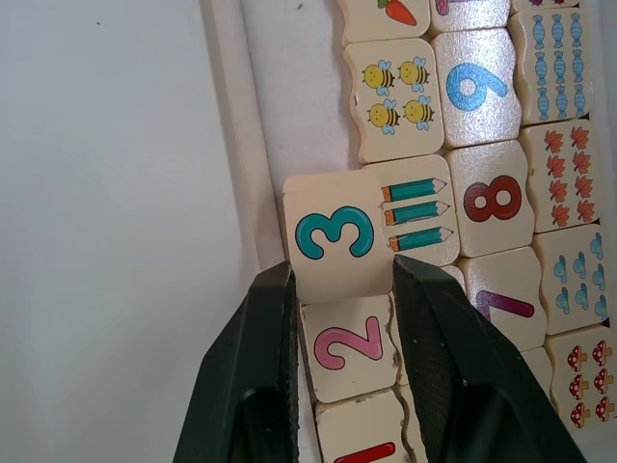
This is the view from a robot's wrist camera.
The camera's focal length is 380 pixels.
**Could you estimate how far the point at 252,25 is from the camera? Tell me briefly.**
I'd say 10.9 cm.

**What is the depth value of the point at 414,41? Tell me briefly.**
11.5 cm or so.

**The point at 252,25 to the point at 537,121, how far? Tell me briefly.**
About 9.6 cm.

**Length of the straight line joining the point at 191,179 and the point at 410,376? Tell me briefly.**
About 7.8 cm apart.

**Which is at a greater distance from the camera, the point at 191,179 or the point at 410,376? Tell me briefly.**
The point at 191,179 is the farther one.

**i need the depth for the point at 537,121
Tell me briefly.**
12.4 cm from the camera.

